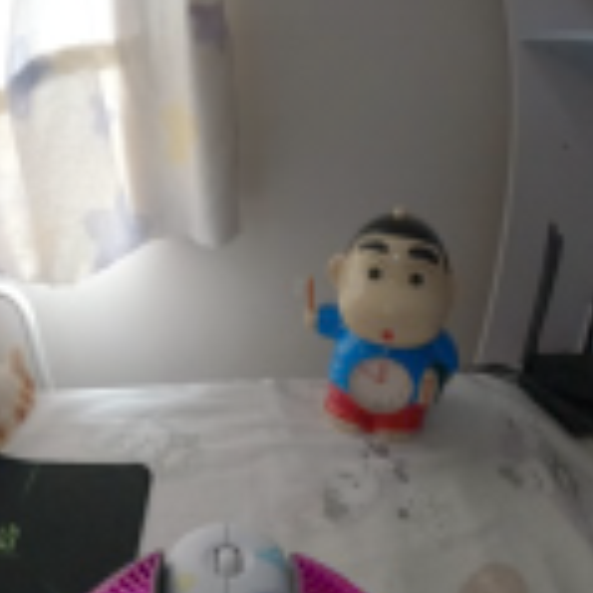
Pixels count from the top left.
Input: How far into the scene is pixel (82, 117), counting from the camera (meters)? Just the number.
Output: 0.478
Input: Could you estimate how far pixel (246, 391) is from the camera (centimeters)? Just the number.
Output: 50.3
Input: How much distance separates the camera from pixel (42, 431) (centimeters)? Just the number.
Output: 41.4
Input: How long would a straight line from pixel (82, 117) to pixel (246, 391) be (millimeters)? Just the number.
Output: 410
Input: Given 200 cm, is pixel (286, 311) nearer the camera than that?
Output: yes
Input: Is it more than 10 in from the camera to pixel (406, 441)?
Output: yes
